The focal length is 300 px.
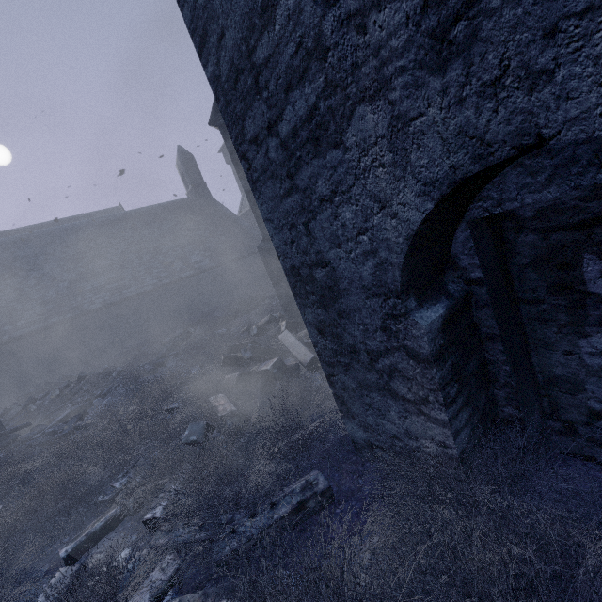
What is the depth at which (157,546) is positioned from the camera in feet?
7.81

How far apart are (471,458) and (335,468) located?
126 cm

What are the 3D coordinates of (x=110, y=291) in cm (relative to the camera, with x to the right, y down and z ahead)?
(-1047, -54, 1655)

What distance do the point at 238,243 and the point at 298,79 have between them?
20.2 metres

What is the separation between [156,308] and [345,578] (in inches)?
704

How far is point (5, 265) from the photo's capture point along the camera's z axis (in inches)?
677

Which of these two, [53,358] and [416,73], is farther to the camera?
[53,358]

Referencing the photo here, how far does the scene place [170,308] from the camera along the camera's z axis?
1767 centimetres

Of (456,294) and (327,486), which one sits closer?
(456,294)

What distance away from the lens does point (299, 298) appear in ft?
8.11

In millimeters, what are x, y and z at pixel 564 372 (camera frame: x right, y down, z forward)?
(1630, 439, 1859)

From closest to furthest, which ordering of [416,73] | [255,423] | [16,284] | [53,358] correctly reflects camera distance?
[416,73] → [255,423] → [53,358] → [16,284]

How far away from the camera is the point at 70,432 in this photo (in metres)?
6.10

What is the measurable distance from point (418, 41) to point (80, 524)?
4.86 m

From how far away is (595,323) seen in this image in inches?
64.8

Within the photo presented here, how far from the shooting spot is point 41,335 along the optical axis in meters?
14.5

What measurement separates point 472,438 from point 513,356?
581 mm

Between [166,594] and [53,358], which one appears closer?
[166,594]

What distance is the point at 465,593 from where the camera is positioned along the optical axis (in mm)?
1343

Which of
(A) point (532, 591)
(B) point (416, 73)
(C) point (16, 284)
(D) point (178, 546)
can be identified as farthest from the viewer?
(C) point (16, 284)

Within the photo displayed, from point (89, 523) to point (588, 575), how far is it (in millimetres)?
4127

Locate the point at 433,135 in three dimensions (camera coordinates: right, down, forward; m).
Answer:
(0.53, -0.66, 1.20)

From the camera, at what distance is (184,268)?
18.6 metres
